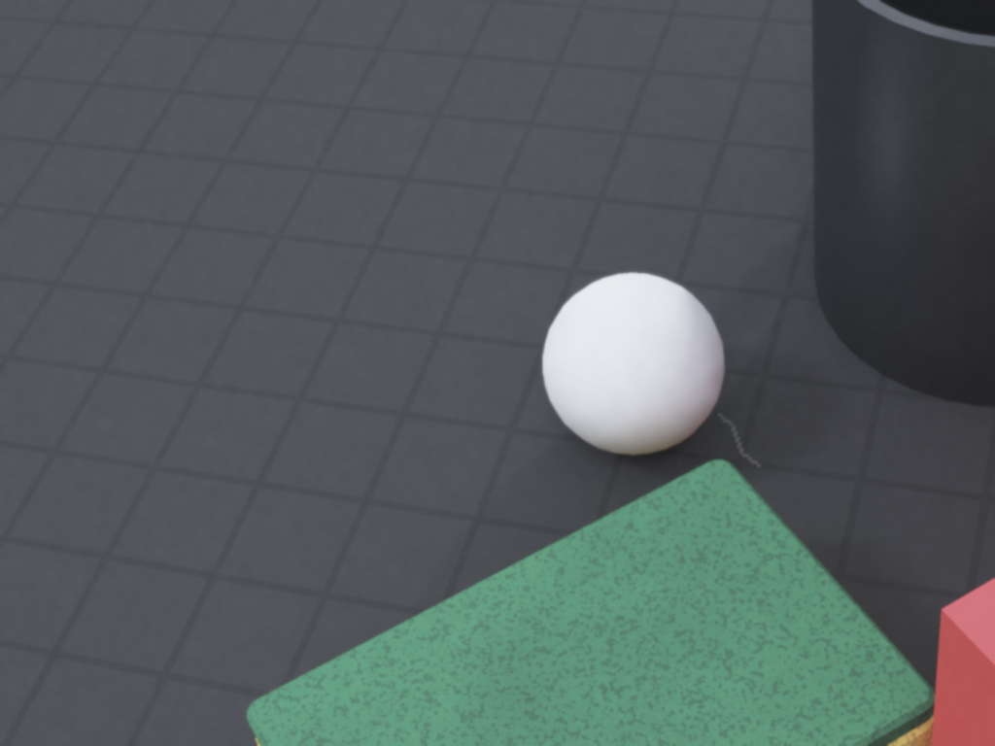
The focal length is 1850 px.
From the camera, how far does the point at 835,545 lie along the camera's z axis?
1.286 feet

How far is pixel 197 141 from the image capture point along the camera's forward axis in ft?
1.689

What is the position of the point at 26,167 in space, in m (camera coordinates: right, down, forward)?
(-0.131, -0.057, 0.517)

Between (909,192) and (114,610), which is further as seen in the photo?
(114,610)

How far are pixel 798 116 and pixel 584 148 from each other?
0.187 ft

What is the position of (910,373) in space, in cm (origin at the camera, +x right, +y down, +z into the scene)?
(9.3, 0.0, 41.5)

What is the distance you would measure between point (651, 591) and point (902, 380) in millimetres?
100

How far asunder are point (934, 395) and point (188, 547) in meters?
0.171

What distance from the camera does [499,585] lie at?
0.357 metres

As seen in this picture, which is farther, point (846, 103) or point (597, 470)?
point (597, 470)

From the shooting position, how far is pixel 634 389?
0.389 metres

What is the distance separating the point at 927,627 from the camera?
375mm

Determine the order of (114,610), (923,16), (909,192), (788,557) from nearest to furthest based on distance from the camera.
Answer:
(788,557) < (909,192) < (114,610) < (923,16)

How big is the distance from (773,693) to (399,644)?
7.1cm

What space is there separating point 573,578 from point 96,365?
0.159 metres

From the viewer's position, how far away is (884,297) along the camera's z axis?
0.405 meters

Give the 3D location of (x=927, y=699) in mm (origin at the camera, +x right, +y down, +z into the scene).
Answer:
(76, 58, 328)

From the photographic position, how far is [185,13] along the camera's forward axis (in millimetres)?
558

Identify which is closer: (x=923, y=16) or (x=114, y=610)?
(x=114, y=610)

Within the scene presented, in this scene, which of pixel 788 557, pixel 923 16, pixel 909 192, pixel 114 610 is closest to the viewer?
pixel 788 557

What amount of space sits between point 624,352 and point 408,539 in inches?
2.55

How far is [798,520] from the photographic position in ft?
1.305

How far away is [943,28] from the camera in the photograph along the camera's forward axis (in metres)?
0.348
